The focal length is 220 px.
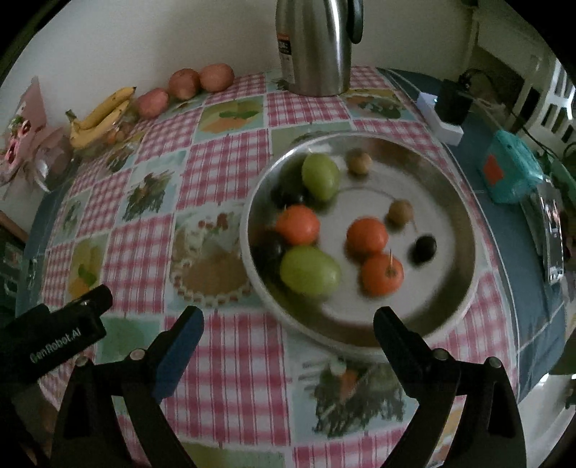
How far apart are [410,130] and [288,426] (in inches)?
15.42

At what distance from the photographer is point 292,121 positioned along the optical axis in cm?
28.6

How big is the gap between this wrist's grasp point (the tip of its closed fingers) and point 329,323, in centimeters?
5.8

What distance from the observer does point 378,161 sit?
0.230m

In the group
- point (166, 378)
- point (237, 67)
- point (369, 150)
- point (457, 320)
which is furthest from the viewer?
point (237, 67)

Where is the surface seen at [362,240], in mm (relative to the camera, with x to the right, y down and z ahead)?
(63, -6, 176)

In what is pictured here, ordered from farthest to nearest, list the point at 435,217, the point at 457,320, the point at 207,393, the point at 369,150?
the point at 369,150
the point at 435,217
the point at 207,393
the point at 457,320

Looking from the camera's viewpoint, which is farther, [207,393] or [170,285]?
[170,285]

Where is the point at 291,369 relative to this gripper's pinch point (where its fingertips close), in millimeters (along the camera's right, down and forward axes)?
(3, 65, 34)

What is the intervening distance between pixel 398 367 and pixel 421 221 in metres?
0.180

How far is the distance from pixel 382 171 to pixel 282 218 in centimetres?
13.8

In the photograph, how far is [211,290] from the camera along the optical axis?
0.202 metres

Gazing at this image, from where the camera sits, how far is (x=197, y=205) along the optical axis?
0.244 metres

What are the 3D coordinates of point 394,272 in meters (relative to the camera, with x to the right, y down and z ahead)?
(0.085, 0.020, 0.158)

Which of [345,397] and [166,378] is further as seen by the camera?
[345,397]

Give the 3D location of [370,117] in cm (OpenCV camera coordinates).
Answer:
(12.8, -19.8, 27.7)

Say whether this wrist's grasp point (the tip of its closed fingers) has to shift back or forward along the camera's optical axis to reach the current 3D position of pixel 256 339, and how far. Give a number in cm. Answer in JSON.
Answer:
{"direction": "forward", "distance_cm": 5.0}

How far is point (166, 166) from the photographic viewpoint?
285 millimetres

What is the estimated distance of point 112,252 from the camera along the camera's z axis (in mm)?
236

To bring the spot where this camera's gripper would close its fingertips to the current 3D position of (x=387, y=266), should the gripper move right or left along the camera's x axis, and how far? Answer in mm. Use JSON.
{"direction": "right", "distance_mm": 77}

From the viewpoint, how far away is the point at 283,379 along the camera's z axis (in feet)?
0.524

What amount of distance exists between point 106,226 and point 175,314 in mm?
203

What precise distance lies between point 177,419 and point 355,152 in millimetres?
343

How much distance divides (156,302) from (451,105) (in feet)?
1.497

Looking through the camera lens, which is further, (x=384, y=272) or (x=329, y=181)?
(x=329, y=181)

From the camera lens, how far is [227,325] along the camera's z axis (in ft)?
0.613

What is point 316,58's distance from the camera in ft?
0.823
